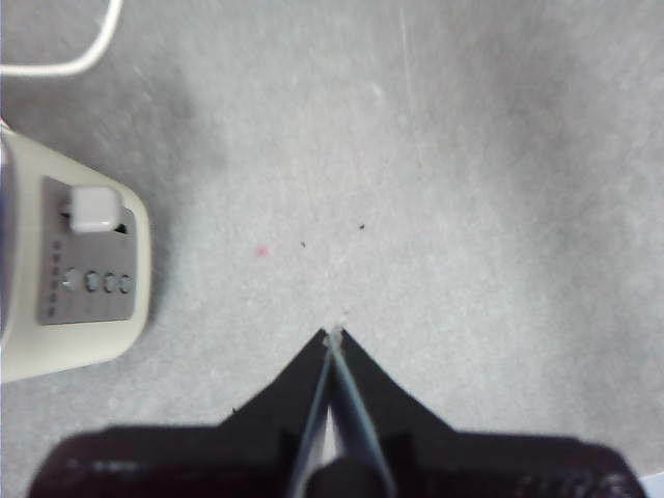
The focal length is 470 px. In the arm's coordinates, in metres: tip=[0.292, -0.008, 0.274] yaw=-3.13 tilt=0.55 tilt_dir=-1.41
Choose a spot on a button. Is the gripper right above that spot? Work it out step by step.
Button: at (109, 279)
Spot straight below the gripper: (364, 331)
Offset right in the picture ≈ -0.172 m
Offset up in the picture ≈ 0.034 m
Picture right, in the arm's axes = (cos(yaw), sin(yaw)) = (cos(-3.13), sin(-3.13)) = (-1.000, -0.012)
Picture up, in the arm's axes = (-sin(yaw), cos(yaw)) = (0.012, -1.000)
Move = offset right × picture right + offset up × picture up = -0.172 × (-1.000, -0.012) + 0.034 × (0.012, -1.000) = (0.172, -0.032) m
New position = tip + move = (0.292, -0.008) + (0.172, -0.032) = (0.464, -0.040) m
Distance to move = √(0.172² + (-0.032)²) = 0.175 m
Lined up (within 0.02 m)? 0.175 ≥ 0.02, so no
